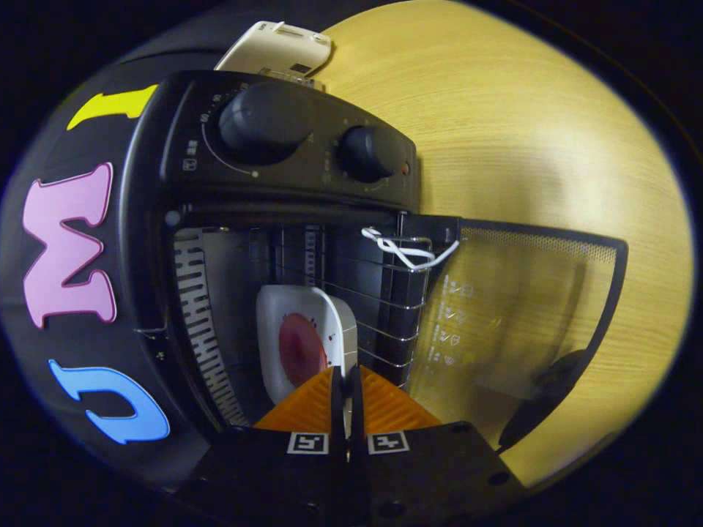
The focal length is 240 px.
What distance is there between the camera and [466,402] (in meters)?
0.143

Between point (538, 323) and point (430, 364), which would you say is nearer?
point (538, 323)

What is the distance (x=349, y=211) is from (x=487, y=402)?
0.194m

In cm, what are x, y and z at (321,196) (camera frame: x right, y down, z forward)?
(-1.2, -3.2, 9.4)

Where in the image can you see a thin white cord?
(408, 252)

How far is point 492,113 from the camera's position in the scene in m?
0.122

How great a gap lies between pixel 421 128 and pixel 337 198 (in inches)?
5.24

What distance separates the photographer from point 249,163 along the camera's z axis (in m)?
0.067

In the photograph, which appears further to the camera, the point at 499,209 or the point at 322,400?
the point at 499,209

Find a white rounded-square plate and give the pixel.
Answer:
(274, 323)

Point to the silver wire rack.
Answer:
(380, 307)

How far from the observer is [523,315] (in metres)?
0.124

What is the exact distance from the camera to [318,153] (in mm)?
87

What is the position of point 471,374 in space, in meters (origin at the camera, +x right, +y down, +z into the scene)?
(0.092, 0.097, 0.144)

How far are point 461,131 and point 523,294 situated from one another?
0.147 m

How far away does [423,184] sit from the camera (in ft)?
0.547

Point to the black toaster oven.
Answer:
(284,219)

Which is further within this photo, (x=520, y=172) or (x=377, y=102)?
(x=377, y=102)

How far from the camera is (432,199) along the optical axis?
164 millimetres

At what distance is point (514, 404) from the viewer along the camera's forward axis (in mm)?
117

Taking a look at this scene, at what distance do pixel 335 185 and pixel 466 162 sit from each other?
0.115 m
